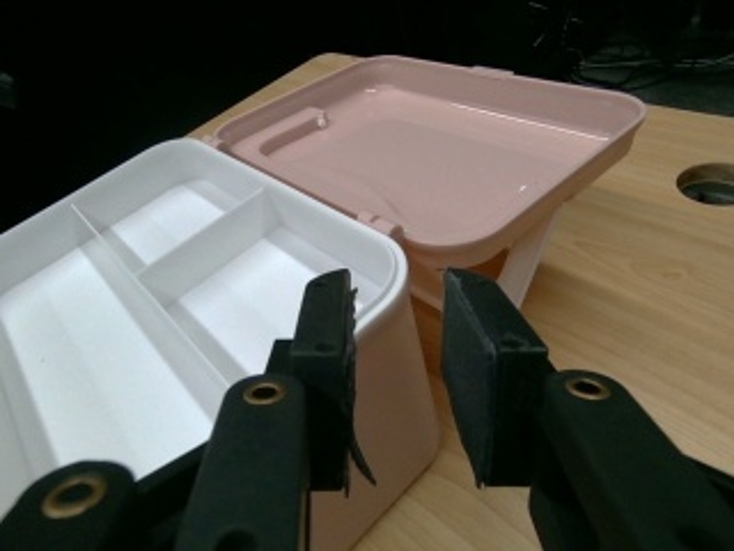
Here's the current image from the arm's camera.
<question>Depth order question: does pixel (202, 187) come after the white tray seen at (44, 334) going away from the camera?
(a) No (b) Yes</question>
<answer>(b) Yes</answer>
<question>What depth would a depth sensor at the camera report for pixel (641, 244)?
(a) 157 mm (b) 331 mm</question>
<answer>(b) 331 mm</answer>
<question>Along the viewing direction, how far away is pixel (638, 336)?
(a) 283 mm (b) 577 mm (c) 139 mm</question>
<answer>(a) 283 mm</answer>
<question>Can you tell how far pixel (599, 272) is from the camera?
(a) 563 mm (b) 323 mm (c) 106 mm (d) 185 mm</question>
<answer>(b) 323 mm</answer>
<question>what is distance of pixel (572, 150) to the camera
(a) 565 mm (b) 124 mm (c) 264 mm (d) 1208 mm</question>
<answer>(c) 264 mm</answer>
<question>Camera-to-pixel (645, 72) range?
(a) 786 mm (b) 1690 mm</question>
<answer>(b) 1690 mm</answer>
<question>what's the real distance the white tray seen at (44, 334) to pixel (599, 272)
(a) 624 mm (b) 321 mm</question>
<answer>(b) 321 mm</answer>
